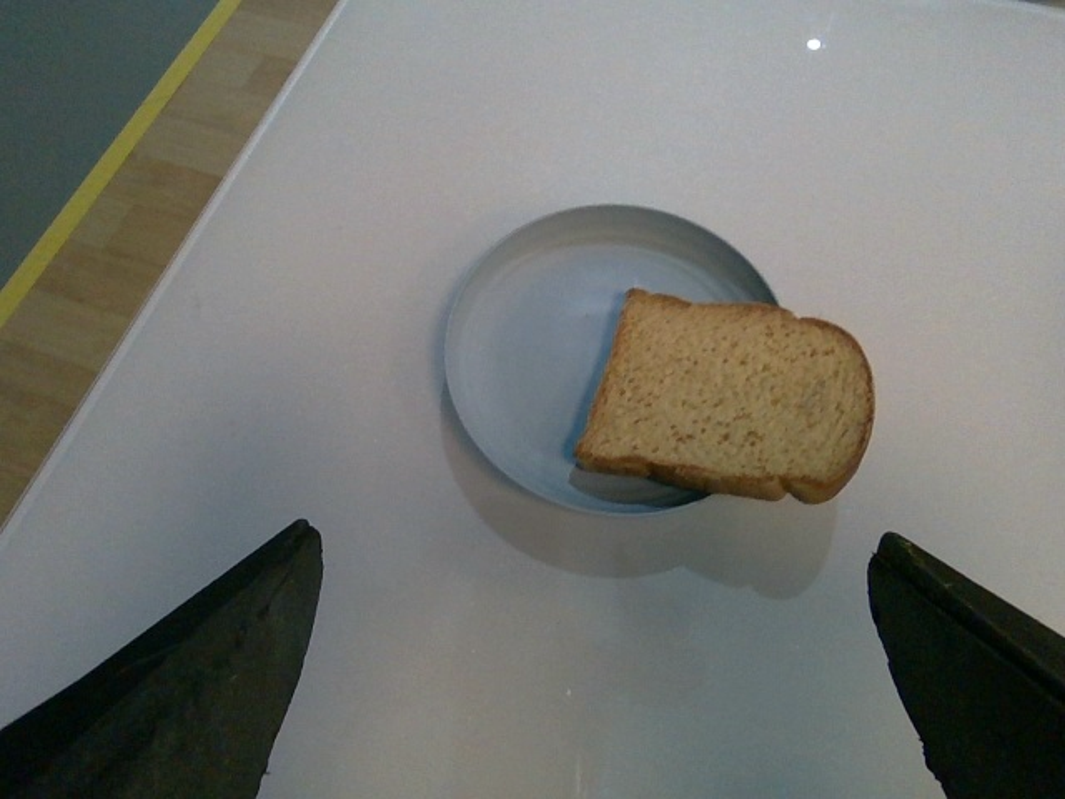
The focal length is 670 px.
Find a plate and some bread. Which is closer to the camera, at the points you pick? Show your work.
Plate: at (534, 312), depth ≈ 40.6 cm
Bread: at (744, 400), depth ≈ 34.9 cm
Depths: 34.9 < 40.6
Answer: bread
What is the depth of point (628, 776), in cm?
31.0
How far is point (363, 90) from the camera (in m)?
0.51
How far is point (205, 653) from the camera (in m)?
0.07
